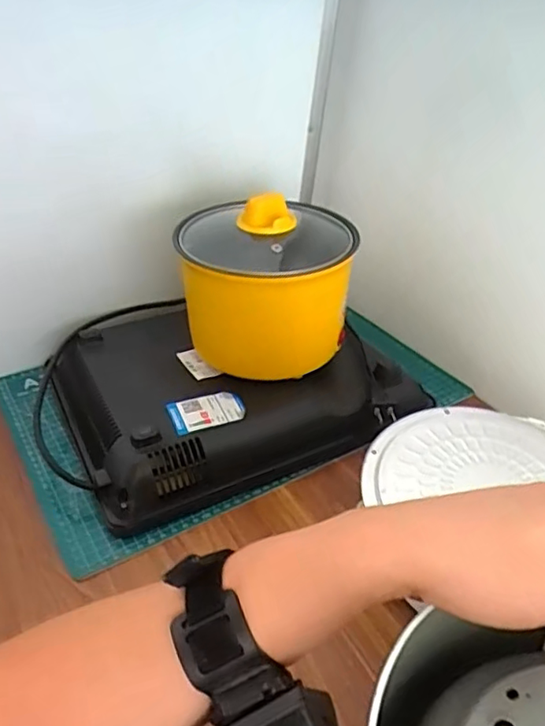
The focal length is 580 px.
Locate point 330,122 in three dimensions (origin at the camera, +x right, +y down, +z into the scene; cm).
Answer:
(7.3, -30.3, 73.5)

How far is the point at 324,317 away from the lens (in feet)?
1.813

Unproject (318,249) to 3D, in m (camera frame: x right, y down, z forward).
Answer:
(0.048, -0.119, 0.609)

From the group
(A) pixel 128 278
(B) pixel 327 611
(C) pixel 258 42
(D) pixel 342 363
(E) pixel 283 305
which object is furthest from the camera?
(A) pixel 128 278

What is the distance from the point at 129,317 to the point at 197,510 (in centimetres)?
30.0

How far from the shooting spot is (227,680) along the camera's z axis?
0.281 meters

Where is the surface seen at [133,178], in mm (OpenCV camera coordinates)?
(-146, -194, 615)

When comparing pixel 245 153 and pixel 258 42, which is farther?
pixel 245 153

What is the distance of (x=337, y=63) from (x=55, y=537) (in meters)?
0.594

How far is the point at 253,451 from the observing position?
55.2cm

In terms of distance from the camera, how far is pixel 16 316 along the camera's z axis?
93.7 centimetres

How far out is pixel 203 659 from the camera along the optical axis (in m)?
0.274

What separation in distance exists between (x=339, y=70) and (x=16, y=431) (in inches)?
21.66

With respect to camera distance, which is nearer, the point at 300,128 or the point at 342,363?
the point at 342,363

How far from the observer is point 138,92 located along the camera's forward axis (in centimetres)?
38.8

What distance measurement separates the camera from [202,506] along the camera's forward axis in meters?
0.509

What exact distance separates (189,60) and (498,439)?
36.6 centimetres

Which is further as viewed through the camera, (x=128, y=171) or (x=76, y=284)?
(x=76, y=284)

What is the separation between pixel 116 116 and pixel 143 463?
0.924ft

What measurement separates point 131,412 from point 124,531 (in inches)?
6.78

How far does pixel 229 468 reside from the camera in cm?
54.4

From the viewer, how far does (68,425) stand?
23.80 inches

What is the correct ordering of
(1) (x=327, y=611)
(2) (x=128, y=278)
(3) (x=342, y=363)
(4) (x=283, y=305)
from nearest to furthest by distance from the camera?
1. (1) (x=327, y=611)
2. (4) (x=283, y=305)
3. (3) (x=342, y=363)
4. (2) (x=128, y=278)
